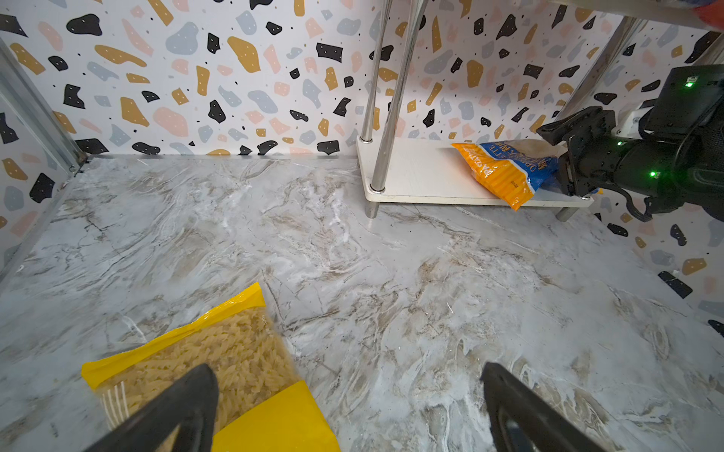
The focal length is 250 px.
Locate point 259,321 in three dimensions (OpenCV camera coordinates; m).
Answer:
(-0.128, 0.101, 0.333)

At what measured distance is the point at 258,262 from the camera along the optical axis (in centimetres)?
41.4

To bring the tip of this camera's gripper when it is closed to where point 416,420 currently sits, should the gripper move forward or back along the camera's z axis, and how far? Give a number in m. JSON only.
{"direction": "forward", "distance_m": 0.215}

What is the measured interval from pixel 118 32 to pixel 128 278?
0.378 metres

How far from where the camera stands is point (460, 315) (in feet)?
1.328

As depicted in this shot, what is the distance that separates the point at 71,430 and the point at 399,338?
0.379m

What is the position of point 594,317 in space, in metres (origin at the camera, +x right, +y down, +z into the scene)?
(0.412, 0.127, 0.439)

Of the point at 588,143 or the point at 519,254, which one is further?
the point at 519,254

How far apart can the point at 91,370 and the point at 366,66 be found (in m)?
0.625

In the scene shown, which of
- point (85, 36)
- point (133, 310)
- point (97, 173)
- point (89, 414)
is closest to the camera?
point (89, 414)

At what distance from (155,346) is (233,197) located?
0.915 ft

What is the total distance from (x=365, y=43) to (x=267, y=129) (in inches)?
10.70

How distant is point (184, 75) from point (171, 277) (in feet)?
1.174

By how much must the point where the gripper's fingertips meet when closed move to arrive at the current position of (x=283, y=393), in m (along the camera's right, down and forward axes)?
(-0.082, 0.110, 0.189)

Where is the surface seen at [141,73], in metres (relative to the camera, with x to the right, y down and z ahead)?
(-0.391, -0.282, 0.460)

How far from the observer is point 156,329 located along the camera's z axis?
0.333 m

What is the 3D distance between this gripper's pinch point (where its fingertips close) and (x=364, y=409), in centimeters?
25.9

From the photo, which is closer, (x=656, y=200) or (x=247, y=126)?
(x=656, y=200)

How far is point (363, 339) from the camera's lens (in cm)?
36.1

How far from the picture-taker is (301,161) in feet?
1.965

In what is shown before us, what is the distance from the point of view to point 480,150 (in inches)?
20.55

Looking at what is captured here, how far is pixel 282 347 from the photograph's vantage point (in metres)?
0.331

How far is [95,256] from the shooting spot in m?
0.383

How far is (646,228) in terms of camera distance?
1.932ft

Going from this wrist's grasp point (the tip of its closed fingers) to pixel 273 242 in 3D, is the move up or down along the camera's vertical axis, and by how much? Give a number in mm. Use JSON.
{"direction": "up", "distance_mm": 45}

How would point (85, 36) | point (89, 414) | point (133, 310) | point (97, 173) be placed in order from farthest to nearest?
point (97, 173) > point (85, 36) > point (133, 310) > point (89, 414)

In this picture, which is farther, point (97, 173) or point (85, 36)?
point (97, 173)
